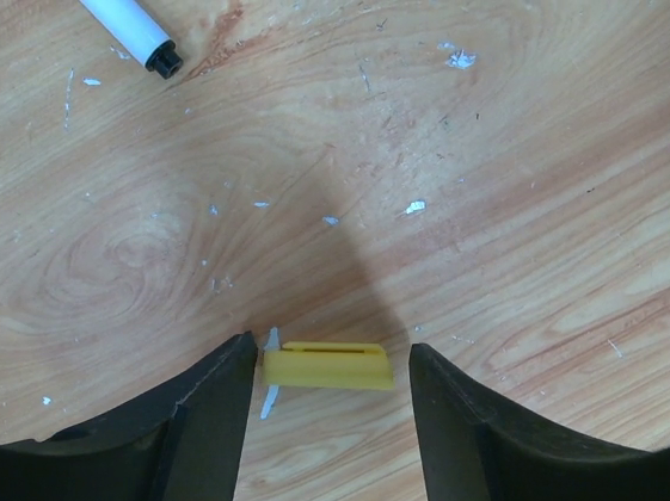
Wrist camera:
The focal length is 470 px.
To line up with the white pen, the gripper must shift left.
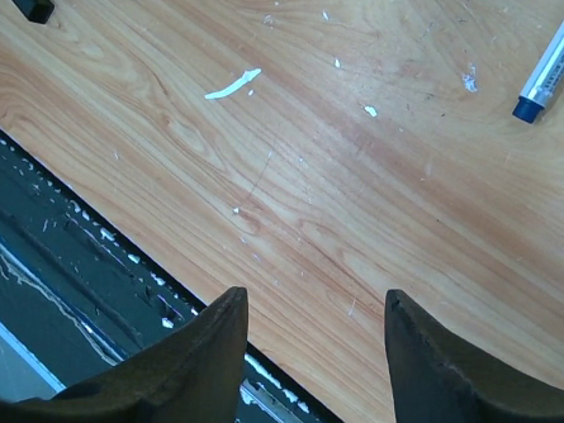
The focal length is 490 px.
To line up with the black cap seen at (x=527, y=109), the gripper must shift right.
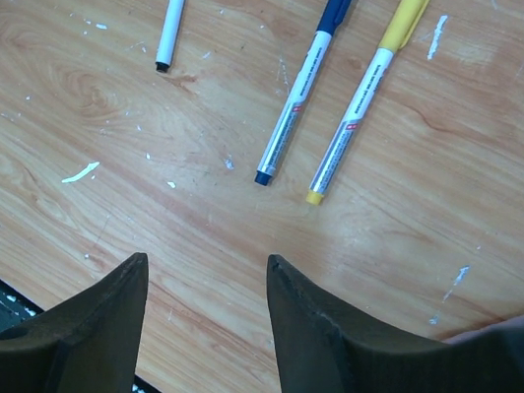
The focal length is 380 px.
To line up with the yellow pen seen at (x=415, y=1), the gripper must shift right.
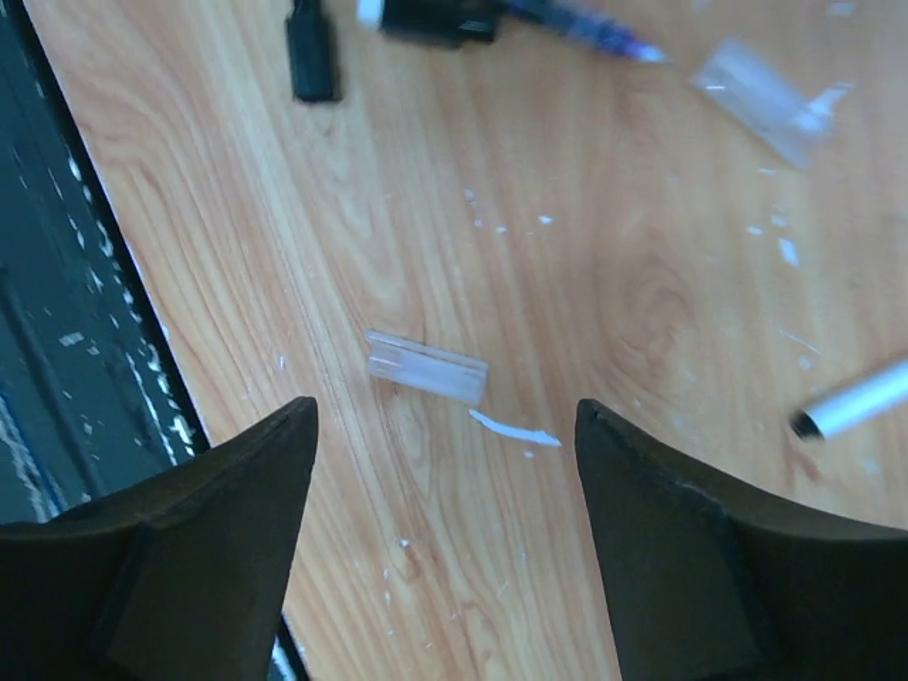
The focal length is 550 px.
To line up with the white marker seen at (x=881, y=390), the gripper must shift right.
